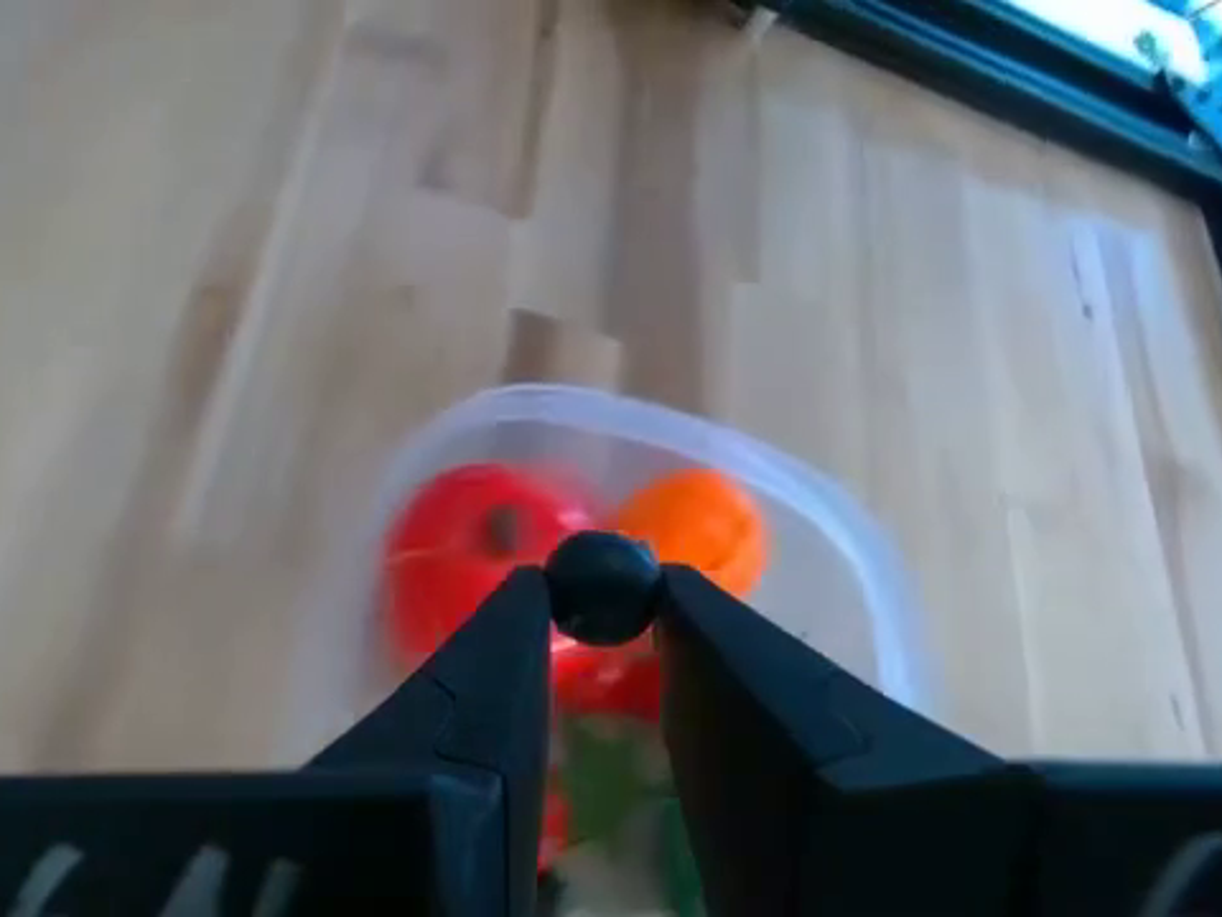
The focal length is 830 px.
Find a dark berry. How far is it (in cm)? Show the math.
Position in the image: (599, 584)
Edge pixels: (603, 531), (603, 645)
Apparent span = 645 - 531 = 114 px
Real span ≈ 1.5 cm
Distance = focal length × real span / apparent span = 830 × 1.5 / 114 = 10.9 cm
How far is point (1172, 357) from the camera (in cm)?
44.0
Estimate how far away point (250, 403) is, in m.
0.25
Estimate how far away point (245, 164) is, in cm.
28.4
